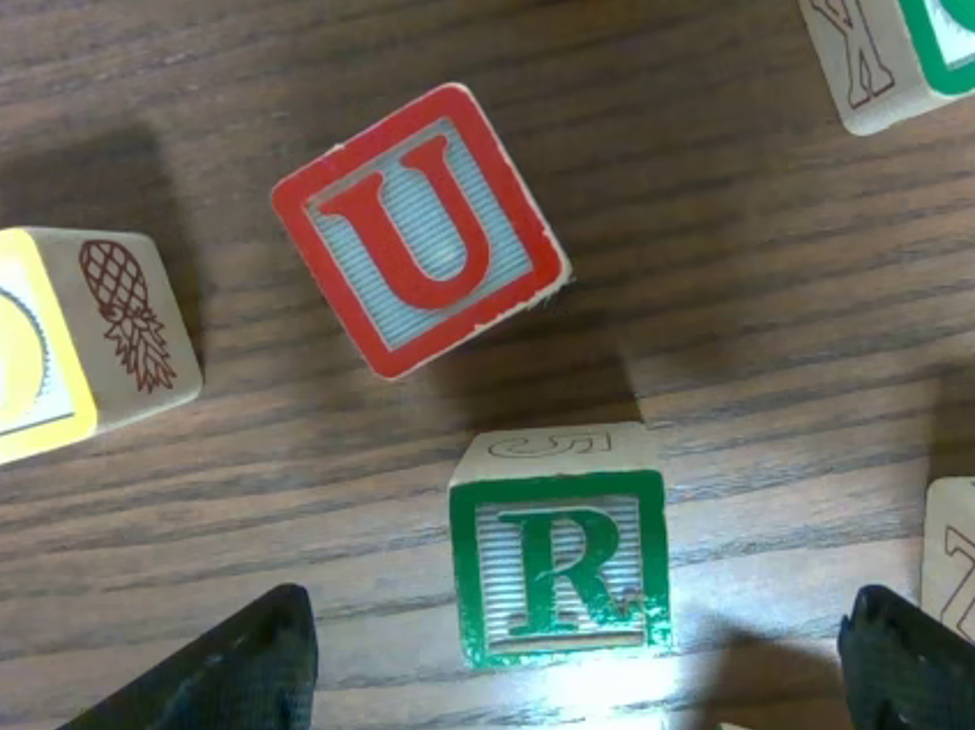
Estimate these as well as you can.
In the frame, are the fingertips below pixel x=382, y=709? Nope.
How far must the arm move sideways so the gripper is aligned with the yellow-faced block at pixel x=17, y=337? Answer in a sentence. To be in line with the yellow-faced block at pixel x=17, y=337, the fingertips should slide 7.3 cm to the left.
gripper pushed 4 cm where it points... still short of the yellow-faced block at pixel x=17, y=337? nope
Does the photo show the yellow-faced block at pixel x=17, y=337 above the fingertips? Yep.
